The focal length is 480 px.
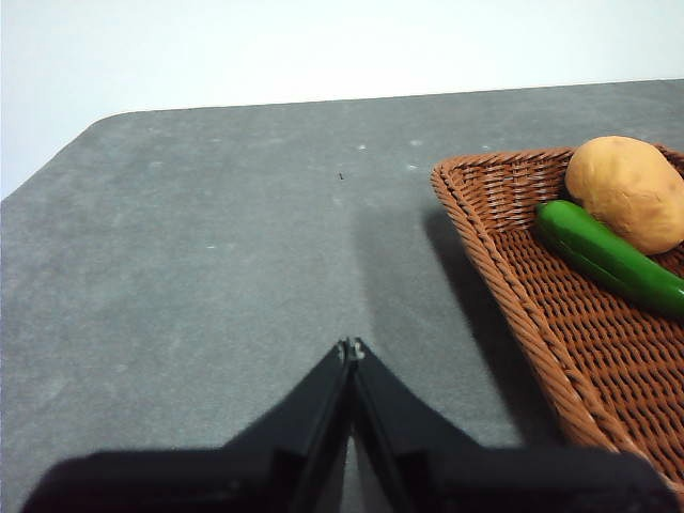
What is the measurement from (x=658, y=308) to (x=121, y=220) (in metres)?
0.42

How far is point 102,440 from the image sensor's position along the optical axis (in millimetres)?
246

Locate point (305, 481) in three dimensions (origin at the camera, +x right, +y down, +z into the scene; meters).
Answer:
(-0.007, 0.033, 0.072)

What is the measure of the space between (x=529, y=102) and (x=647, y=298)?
48.5 centimetres

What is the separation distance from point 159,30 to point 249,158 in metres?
0.28

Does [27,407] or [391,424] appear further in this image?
[27,407]

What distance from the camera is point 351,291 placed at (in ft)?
1.13

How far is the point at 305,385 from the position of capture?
0.10 m

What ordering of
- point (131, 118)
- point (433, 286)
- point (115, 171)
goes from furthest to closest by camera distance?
1. point (131, 118)
2. point (115, 171)
3. point (433, 286)

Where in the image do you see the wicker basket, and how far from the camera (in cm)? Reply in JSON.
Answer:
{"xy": [503, 266], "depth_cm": 25.2}

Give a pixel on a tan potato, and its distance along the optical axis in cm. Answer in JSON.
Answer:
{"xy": [630, 189], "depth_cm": 31.8}

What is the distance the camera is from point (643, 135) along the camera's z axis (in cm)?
56.9

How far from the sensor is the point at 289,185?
494 mm

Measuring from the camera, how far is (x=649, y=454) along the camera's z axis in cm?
21.6

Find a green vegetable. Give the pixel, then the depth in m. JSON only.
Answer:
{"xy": [609, 258], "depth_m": 0.305}

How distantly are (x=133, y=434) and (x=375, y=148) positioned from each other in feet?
1.36

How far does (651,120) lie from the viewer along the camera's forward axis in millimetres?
610

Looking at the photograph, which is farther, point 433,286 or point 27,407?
point 433,286

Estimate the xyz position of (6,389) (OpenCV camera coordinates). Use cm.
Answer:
(-19.6, 7.6, 27.8)

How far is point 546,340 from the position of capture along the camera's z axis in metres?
0.21
